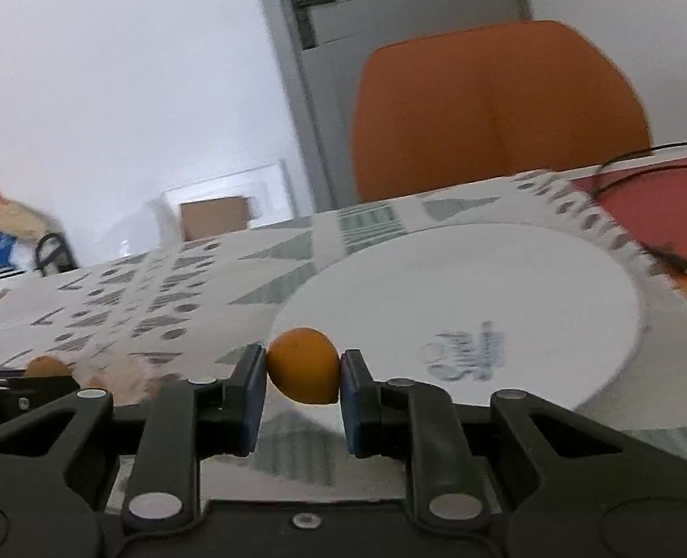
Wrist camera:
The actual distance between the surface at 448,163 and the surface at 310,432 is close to 57.7 centimeters.
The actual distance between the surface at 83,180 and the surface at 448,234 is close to 180.4 centimeters.
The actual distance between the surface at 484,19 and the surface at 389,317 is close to 157.4 centimeters.
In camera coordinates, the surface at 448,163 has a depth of 75.0 centimeters.
